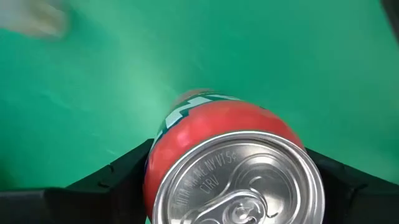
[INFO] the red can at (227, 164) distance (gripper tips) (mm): 47
